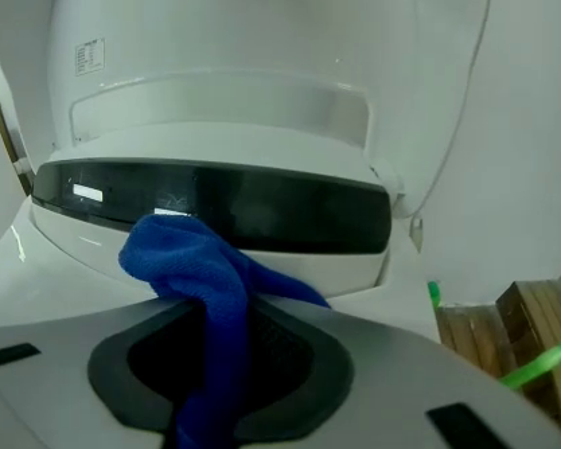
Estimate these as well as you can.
1. how far is point (154, 75) from point (284, 30) in real life
A. 0.386 m
B. 0.067 m
C. 0.216 m
D. 0.121 m
D
2. If I'm looking through this camera, how far away is point (154, 75)?
A. 0.621 m
B. 0.215 m
C. 0.127 m
D. 0.365 m
C
3. Which one is closer up, point (199, 157) or point (354, 96)?
A. point (354, 96)
B. point (199, 157)
B
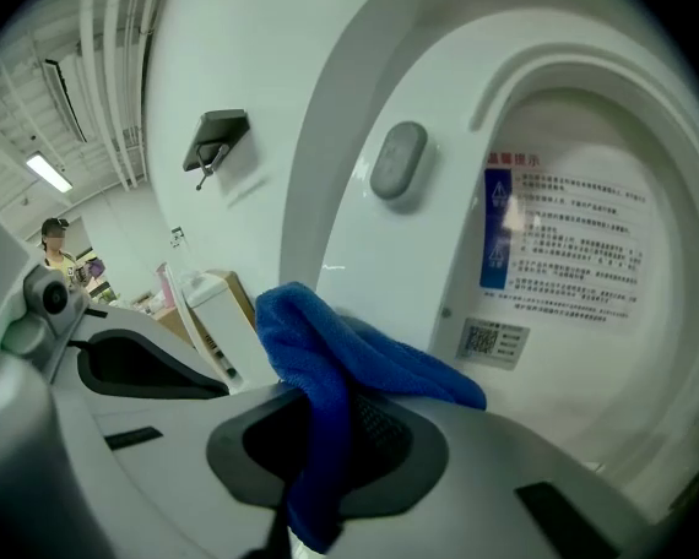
4. how far is point (331, 212) from point (232, 403) in real life
A. 0.126 m
B. 0.220 m
A
5. If I'm looking through this camera, how far away is point (445, 202)?
A. 0.038 m
B. 0.074 m
B
6. Which one is closer up, point (325, 331) or point (331, 212)?
A. point (331, 212)
B. point (325, 331)
B
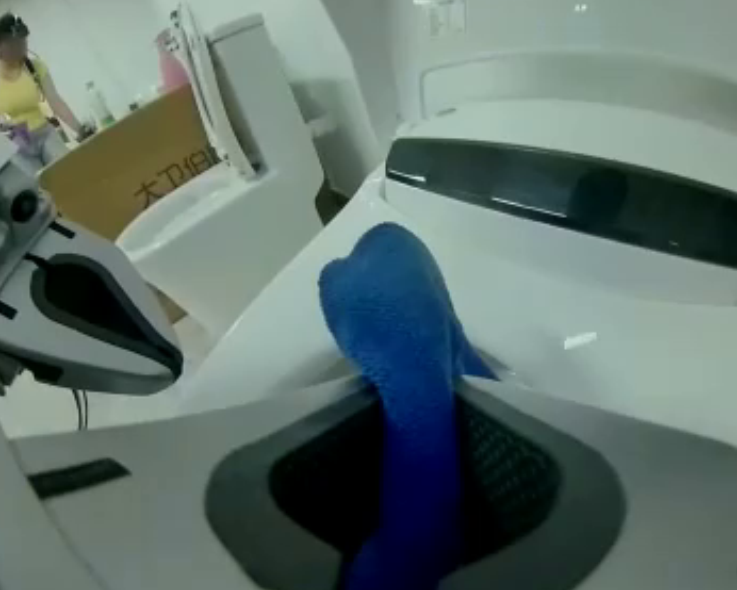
7. how far is point (559, 333) from point (286, 156) in real life
A. 1.512 m
B. 0.711 m
B
8. If I'm looking through this camera, how far away is point (286, 156)?
A. 2.915 m
B. 1.445 m
C. 0.716 m
C
9. Which one is closer up, point (554, 288) or point (346, 24)?
A. point (346, 24)
B. point (554, 288)
B
